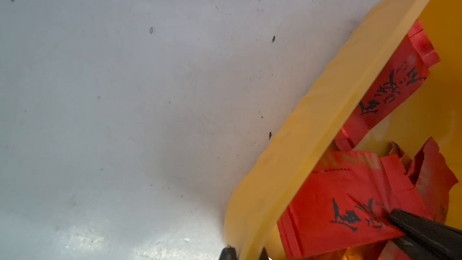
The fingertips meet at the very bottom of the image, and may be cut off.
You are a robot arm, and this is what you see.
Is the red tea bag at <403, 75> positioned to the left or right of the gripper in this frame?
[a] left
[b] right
b
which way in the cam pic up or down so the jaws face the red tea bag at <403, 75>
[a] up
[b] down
a
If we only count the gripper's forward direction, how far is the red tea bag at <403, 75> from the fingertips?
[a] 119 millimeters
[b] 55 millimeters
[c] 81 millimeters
b
